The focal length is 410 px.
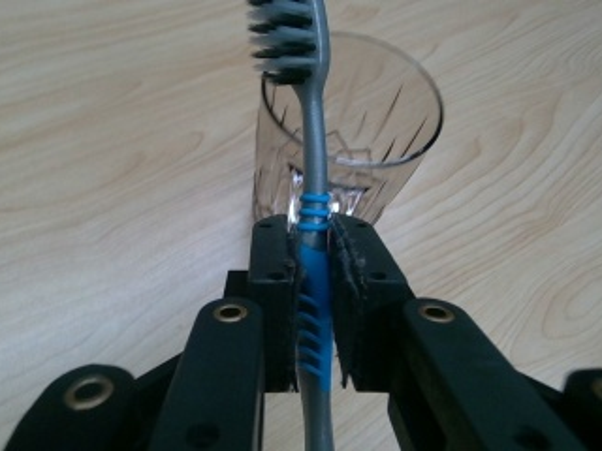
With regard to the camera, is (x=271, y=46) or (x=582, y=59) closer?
(x=271, y=46)

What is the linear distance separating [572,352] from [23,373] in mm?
294

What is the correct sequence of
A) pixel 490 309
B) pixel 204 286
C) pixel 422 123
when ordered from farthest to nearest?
pixel 490 309
pixel 204 286
pixel 422 123

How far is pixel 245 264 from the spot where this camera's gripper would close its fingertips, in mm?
125

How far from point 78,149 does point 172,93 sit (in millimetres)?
78

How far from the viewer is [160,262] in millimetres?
224

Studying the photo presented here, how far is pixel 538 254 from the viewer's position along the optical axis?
27.6cm

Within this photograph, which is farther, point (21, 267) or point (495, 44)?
point (495, 44)

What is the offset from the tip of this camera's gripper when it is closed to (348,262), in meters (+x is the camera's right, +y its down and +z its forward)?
(0.010, 0.000, -0.024)

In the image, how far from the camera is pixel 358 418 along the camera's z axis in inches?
8.08

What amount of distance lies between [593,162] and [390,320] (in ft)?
1.08

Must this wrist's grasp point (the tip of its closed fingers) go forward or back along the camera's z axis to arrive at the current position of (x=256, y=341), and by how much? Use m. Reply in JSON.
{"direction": "back", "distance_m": 0.048}

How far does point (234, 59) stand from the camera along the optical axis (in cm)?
31.5

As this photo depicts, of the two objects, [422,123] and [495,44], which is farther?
[495,44]

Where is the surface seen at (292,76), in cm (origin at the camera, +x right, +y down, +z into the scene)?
(-0.2, -3.6, 9.7)

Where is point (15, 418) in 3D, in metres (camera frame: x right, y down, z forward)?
(-0.130, 0.088, 0.175)

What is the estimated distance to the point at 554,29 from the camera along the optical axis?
41.5 cm

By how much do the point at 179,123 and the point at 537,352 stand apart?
262 millimetres

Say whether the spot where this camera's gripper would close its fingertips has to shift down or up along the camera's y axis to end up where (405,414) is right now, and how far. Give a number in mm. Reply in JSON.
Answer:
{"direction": "down", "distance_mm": 26}

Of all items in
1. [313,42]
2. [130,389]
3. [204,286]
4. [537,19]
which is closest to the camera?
[130,389]

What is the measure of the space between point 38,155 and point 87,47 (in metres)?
0.10

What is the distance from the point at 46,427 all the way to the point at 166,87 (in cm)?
27.9

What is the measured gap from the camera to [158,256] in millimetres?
226

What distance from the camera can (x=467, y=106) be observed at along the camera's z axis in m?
0.34

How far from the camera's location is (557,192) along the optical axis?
1.004 feet

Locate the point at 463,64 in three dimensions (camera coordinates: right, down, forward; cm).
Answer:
(13.9, -13.9, 36.2)

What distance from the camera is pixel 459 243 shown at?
0.27m
